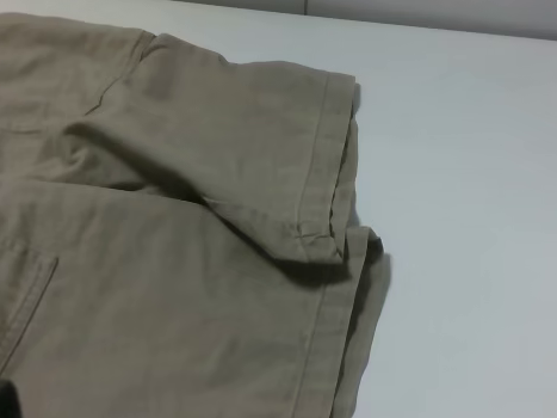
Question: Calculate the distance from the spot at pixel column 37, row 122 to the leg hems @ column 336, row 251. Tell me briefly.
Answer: Close to 0.245 meters.

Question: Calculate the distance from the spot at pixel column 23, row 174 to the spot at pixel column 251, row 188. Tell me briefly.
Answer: Close to 0.156 meters.

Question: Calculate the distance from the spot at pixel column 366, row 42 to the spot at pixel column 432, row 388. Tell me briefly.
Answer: Close to 0.346 meters.

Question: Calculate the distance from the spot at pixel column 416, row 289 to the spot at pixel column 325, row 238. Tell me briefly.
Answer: Close to 0.067 meters.

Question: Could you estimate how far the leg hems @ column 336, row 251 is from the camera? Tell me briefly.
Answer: Approximately 0.439 meters.

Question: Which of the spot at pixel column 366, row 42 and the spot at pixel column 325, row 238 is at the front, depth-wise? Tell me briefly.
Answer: The spot at pixel column 325, row 238, by the look of it.

